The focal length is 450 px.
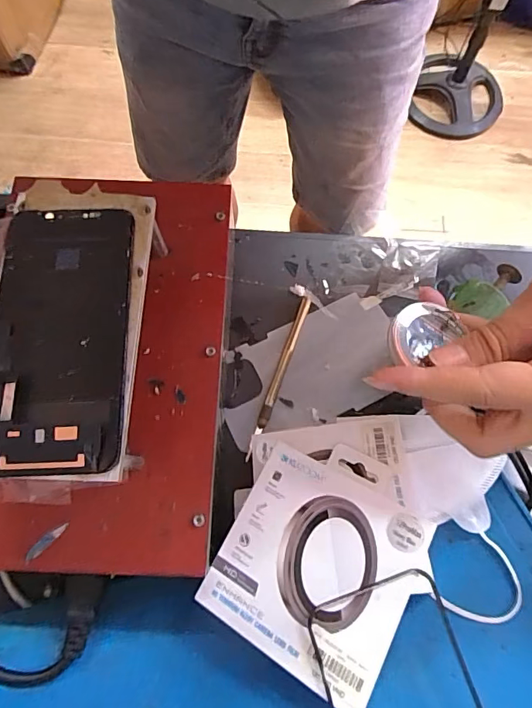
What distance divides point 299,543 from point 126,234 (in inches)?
8.08

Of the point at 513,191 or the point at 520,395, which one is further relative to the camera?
the point at 513,191

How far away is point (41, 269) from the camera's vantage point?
24.7 cm

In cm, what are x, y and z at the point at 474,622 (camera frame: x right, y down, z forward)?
(12.0, 15.3, 27.3)

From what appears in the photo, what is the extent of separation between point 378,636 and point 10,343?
0.25 metres

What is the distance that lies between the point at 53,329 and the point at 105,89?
4.759ft

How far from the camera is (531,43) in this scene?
1.47 meters

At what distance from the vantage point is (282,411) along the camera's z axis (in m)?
0.37

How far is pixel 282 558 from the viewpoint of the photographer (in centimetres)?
27.4

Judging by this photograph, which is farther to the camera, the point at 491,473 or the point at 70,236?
the point at 491,473

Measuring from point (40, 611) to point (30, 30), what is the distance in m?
1.65

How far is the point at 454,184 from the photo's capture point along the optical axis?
1.39 m

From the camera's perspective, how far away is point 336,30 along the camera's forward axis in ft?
1.46

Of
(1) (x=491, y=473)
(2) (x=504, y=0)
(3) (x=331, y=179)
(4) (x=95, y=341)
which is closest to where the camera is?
(4) (x=95, y=341)

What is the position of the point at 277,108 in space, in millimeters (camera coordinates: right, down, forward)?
(35, -770, 1365)

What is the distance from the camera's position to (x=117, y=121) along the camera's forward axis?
1.36 meters

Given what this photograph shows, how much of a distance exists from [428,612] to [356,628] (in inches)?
2.16

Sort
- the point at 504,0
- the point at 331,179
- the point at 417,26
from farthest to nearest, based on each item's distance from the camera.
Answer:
1. the point at 504,0
2. the point at 331,179
3. the point at 417,26

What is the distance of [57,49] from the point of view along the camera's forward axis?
1396 millimetres

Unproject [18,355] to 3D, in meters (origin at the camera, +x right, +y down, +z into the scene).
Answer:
(-0.127, 0.000, 0.233)

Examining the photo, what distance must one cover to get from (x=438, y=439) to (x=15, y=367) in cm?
26.7

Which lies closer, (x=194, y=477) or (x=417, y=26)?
(x=194, y=477)

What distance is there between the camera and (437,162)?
1.40 metres
